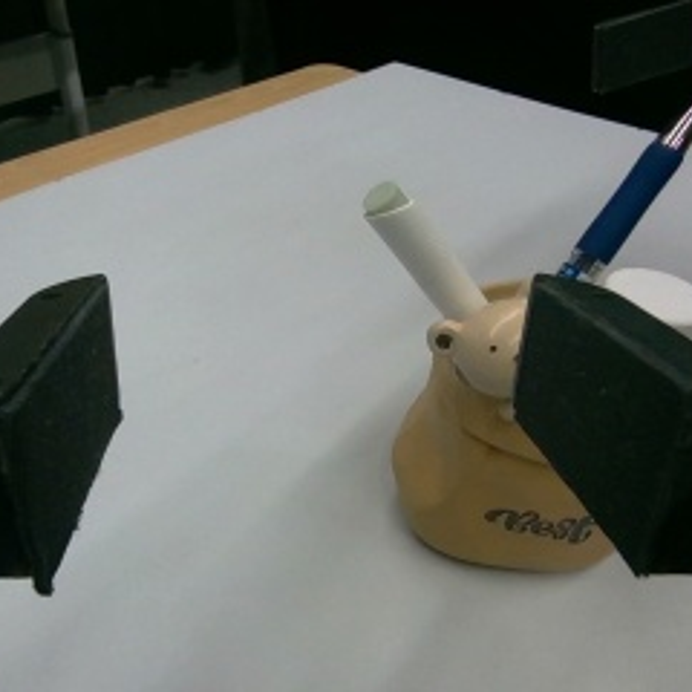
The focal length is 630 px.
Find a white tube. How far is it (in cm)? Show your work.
Location: (407, 232)
Opposite edges: (403, 266), (440, 238)
Span in pixels = √((440 − 403)² + (266 − 238)²) = 46 px
Real span ≈ 1.2 cm
Distance = focal length × real span ÷ span in pixels = 630 × 1.2 ÷ 46 = 16.4 cm
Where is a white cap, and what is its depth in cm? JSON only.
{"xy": [670, 298], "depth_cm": 16.2}
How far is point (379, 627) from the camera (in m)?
0.20
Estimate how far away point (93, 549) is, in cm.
22.3
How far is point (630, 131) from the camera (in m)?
0.52
